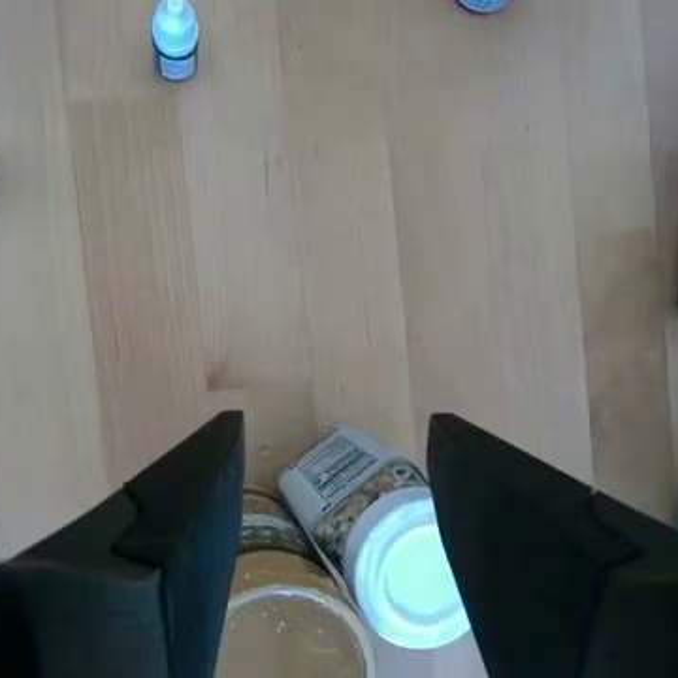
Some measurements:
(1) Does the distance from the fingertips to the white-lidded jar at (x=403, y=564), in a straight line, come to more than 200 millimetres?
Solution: no
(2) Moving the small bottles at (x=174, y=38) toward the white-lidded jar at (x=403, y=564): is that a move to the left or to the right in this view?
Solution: right
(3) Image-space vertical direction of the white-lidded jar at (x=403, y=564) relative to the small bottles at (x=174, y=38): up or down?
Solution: down
